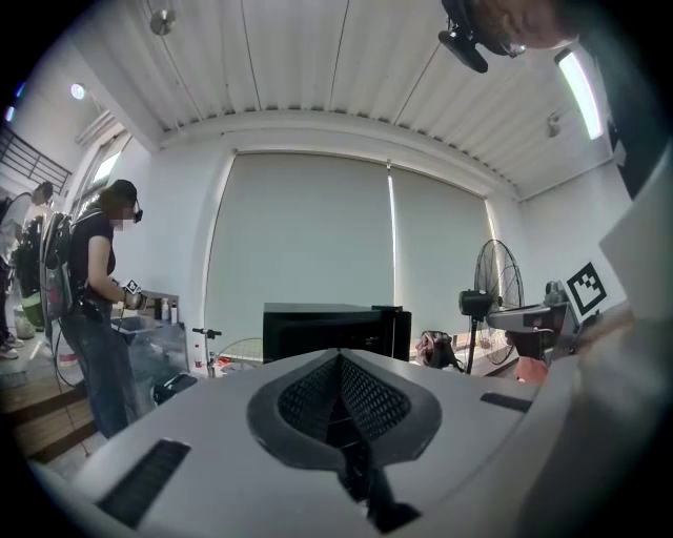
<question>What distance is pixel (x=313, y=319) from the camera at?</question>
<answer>Roughly 0.38m from the viewpoint.</answer>
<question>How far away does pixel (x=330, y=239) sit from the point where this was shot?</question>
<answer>Estimated at 1.43m.</answer>
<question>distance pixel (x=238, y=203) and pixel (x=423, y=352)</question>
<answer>Straight line: 2.33m.</answer>
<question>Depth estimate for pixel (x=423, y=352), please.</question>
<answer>1.33m from the camera.</answer>
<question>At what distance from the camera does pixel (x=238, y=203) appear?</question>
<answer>Roughly 1.35m from the viewpoint.</answer>
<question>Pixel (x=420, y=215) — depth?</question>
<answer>Its depth is about 1.62m.</answer>
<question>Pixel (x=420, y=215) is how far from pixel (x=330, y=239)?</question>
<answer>Looks like 1.06m.</answer>
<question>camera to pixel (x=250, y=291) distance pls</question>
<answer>Approximately 1.28m.</answer>
